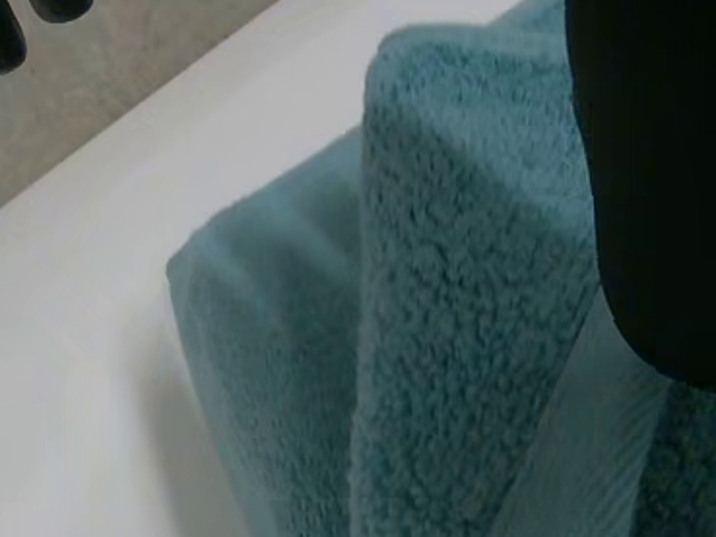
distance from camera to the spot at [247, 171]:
32.7 cm
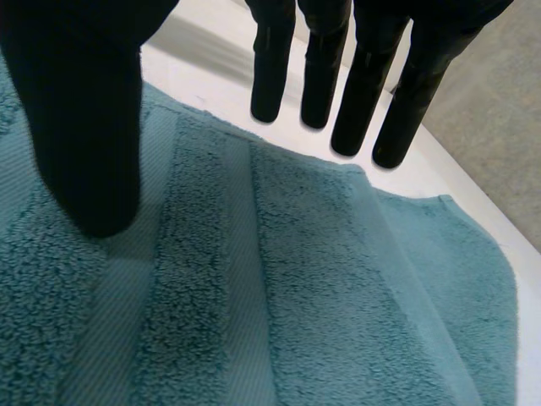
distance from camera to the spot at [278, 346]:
10.3 cm
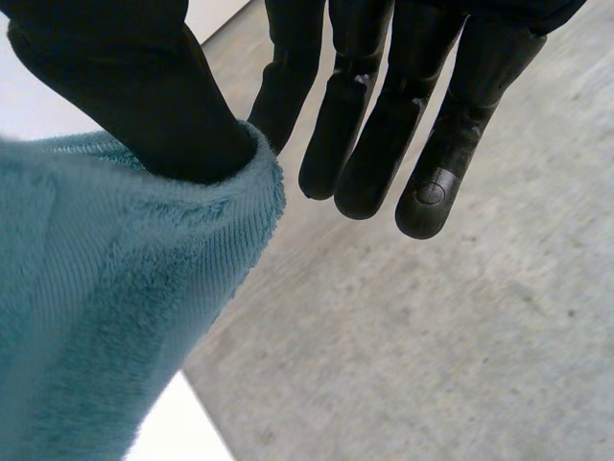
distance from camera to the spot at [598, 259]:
59.9 cm
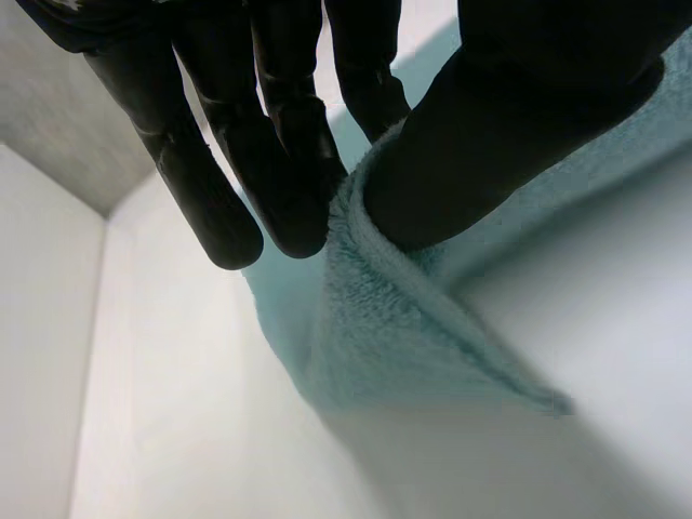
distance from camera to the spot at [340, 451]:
21.2 cm
